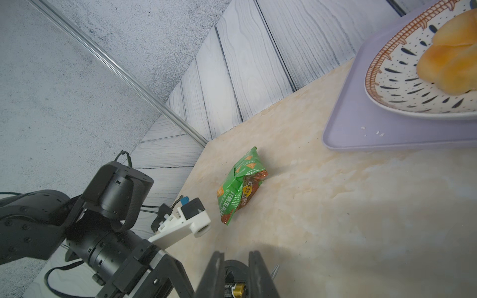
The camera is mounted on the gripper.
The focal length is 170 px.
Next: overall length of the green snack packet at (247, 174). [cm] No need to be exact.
About 11 cm.
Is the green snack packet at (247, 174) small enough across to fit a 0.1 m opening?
Yes
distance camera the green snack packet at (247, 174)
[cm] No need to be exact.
Around 27 cm.
